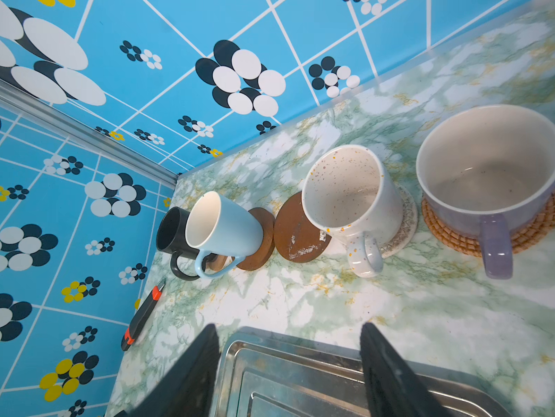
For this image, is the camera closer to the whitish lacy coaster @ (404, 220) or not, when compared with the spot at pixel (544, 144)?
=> nope
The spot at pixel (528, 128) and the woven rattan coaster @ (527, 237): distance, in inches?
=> 3.8 in
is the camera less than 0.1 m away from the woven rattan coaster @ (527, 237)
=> nope
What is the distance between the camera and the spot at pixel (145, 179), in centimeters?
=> 78.2 cm
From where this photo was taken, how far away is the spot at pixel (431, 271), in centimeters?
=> 24.2 cm
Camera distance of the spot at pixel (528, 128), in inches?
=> 6.4 in
